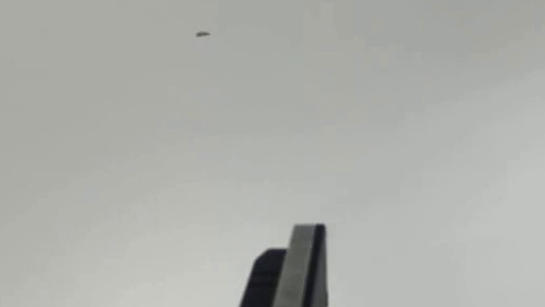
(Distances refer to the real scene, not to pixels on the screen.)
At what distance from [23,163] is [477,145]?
0.903 feet

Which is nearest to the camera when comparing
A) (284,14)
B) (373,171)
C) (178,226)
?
(284,14)

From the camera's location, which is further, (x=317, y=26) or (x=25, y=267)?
(x=25, y=267)

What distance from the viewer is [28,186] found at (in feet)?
1.56

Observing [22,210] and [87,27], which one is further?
[22,210]

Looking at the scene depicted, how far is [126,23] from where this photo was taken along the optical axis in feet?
1.36

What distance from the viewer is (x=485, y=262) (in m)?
0.47

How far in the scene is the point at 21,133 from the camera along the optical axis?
0.46 meters

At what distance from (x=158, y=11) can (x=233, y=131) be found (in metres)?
0.08

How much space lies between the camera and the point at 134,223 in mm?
481

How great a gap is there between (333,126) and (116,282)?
188mm

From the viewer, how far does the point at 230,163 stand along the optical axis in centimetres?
45.1

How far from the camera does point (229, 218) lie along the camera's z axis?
47.1 cm

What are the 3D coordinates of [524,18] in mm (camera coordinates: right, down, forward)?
(139, -74, 385)

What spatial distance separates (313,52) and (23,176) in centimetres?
19.8

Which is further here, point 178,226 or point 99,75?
point 178,226

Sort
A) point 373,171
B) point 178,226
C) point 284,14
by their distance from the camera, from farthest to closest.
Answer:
point 178,226
point 373,171
point 284,14

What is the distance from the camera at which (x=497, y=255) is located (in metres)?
0.46

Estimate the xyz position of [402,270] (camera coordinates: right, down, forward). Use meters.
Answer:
(0.087, 0.078, 0.477)

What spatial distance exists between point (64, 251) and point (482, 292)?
279mm

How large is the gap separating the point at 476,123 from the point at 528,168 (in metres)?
0.05

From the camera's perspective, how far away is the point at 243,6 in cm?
40.3

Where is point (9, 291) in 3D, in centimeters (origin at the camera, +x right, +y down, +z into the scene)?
(-17.4, 9.3, 51.8)
